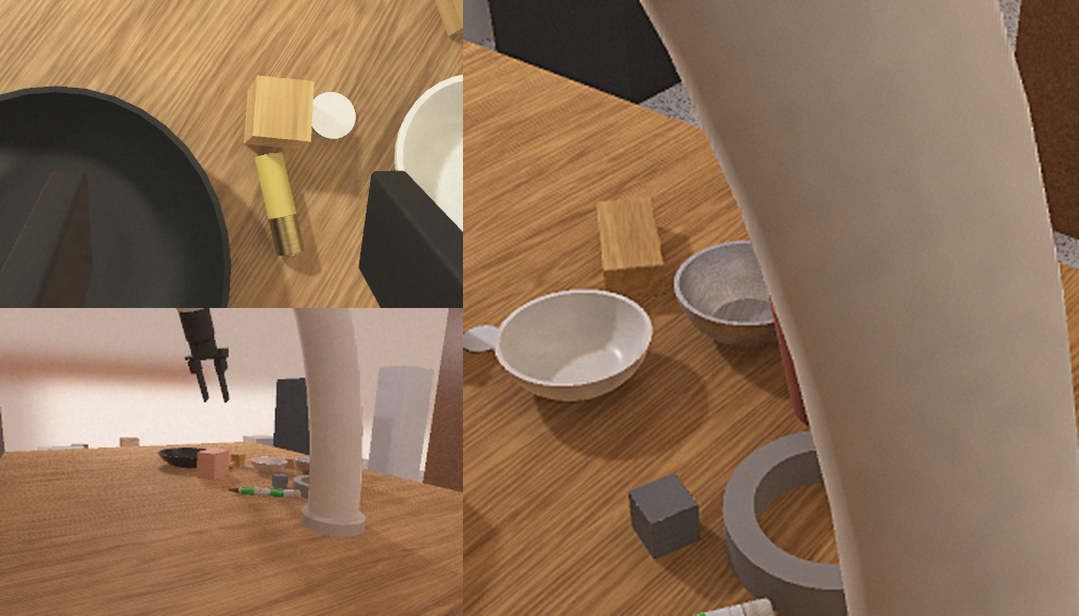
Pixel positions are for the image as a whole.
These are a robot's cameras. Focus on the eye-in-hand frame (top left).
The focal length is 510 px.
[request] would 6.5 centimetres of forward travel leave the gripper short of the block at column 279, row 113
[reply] Yes
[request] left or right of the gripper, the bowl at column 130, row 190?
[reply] Left.
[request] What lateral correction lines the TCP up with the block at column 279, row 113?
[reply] Should be 3.9 centimetres right.
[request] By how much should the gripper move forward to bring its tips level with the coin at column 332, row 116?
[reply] 17.1 centimetres.
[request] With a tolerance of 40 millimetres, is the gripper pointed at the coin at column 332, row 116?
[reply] No
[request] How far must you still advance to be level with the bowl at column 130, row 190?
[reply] That'd be 14.8 centimetres.
